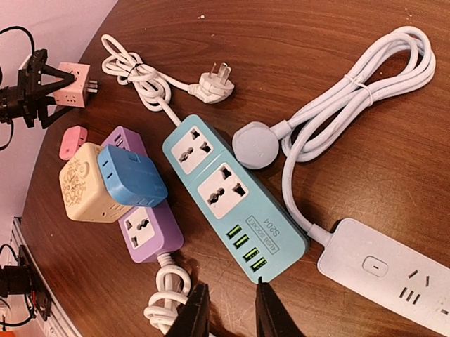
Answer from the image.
Reading the picture as a north-up map, is the white plug at x=214, y=87 further north than the blue plug at x=131, y=178? -> yes
For an arm entering from the left edge of the camera's view, which of the white plug at x=214, y=87 or the blue plug at x=131, y=178 is first in line? -> the blue plug
Suppose the blue plug at x=131, y=178 got nudged directly away from the white plug at x=214, y=87. Would it move to the right or left in the image? -> left
If you spun the picture half a turn, which of the blue plug at x=131, y=178 or the white plug at x=214, y=87 would sit higher in the frame? -> the blue plug
